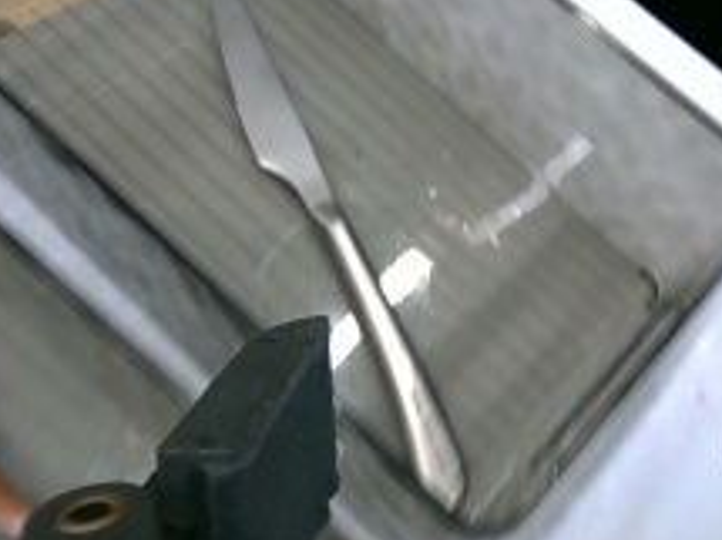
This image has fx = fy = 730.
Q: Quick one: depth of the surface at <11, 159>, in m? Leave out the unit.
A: 0.238
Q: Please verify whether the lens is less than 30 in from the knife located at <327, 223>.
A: Yep
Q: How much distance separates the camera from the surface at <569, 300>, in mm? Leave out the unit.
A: 274
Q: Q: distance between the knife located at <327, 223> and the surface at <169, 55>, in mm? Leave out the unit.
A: 94
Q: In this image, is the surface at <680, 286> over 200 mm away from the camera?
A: Yep
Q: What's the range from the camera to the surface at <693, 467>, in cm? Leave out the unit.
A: 24.8
